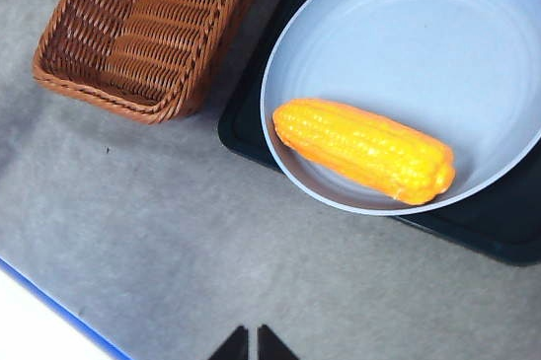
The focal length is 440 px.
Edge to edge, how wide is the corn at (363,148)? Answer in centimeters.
Probably around 4.5cm.
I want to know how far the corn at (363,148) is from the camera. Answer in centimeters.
Depth: 28.6cm.
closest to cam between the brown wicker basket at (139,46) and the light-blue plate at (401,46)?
It looks like the light-blue plate is nearer.
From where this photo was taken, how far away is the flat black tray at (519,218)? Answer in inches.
Estimated at 11.0in.
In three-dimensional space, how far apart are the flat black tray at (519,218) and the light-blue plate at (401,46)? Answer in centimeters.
Just about 15.2cm.
